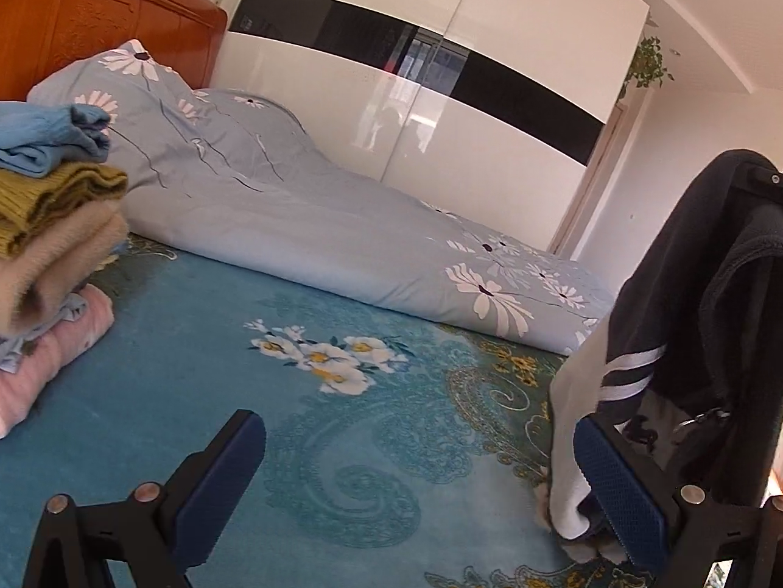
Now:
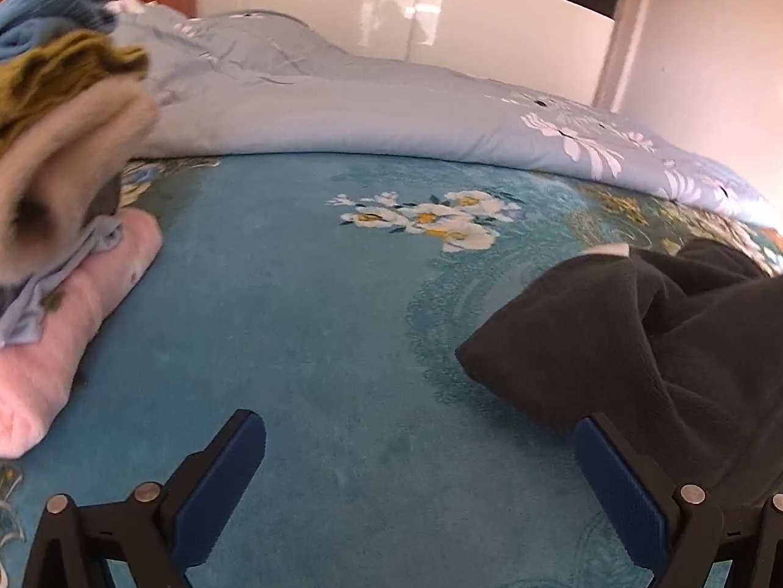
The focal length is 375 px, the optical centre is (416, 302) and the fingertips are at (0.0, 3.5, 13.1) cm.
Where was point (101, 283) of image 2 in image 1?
[64, 345]
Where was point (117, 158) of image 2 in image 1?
[88, 268]
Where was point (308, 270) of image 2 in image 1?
[210, 382]
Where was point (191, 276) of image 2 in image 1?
[126, 359]
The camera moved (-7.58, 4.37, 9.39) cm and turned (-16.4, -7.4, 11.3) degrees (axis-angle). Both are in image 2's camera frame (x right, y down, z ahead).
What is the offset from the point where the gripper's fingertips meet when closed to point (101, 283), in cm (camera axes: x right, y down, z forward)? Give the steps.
Match in image 1: (64, 345)
Lens distortion: too large to triangulate
Depth by eye: about 20.2 cm
Right of the camera: about -23.0 cm
Down from the camera: about -1.4 cm
From the fingertips = (right, down, depth) - fingertips = (-23.0, -1.4, 20.2) - (0.0, 3.5, 13.1) = (-23.0, -4.9, 7.1) cm
Between the fingers? no
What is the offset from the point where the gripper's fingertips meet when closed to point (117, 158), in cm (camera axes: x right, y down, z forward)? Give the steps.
Match in image 1: (88, 268)
Lens distortion: too large to triangulate
Depth by eye: about 16.7 cm
Right of the camera: about -18.9 cm
Down from the camera: about -9.1 cm
From the fingertips = (right, down, depth) - fingertips = (-18.9, -9.1, 16.7) - (0.0, 3.5, 13.1) = (-18.9, -12.6, 3.6) cm
Between the fingers? no
